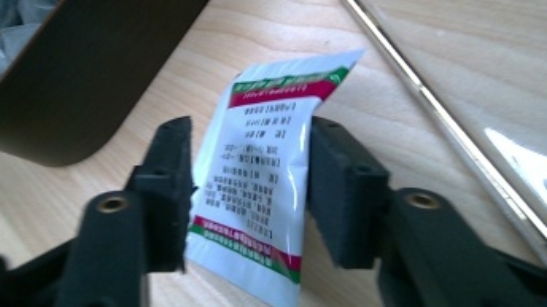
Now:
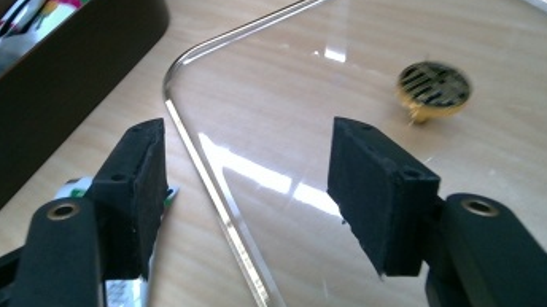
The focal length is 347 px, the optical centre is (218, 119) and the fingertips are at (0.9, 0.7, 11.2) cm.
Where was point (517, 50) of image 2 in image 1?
out of view
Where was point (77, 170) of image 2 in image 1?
[211, 62]
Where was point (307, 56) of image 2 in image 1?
out of view
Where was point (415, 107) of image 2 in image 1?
out of view
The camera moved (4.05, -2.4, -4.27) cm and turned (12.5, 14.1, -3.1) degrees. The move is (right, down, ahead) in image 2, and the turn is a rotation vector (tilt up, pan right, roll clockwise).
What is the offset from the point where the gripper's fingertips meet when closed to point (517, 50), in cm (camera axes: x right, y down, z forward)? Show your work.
Match in image 1: out of view, so can't triangulate
Depth by eye ≈ 21.2 cm
Right of the camera ≈ 18.5 cm
Down from the camera ≈ -4.3 cm
Offset = (right, down, depth) − fingertips = (18.5, -4.3, 21.2) − (0.9, 0.7, 11.2) = (17.6, -5.0, 10.0) cm
Between the fingers? no
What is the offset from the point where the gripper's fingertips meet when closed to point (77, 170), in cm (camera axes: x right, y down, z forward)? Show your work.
Match in image 1: (211, 62)
Lens distortion: small
With the camera's turn undone = (211, 62) rotated by (-12.5, -14.1, 3.1) degrees = (125, 135)
Parallax in x = 125 − 77 = 48 px
Pixels from centre = 125 − 218 = -93 px
Depth = (focal length × move right − pixels from centre × move ahead) / parallax = (347 × 4.05 − (-93) × (-4.27)) / 48 = (1405.35 − 397.11) / 48 = 1008.24 / 48 = 21.0 cm
Right of the camera = (x − centre x) × depth / focal length = (77 − 218) × 21.0 / 347 = -8.5 cm
Down from the camera = (y − centre y) × depth / focal length = (170 − 119) × 21.0 / 347 = 3.1 cm
Offset = (right, down, depth) − fingertips = (-8.5, 3.1, 21.0) − (0.9, 0.7, 11.2) = (-9.4, 2.4, 9.8) cm
Between the fingers? no
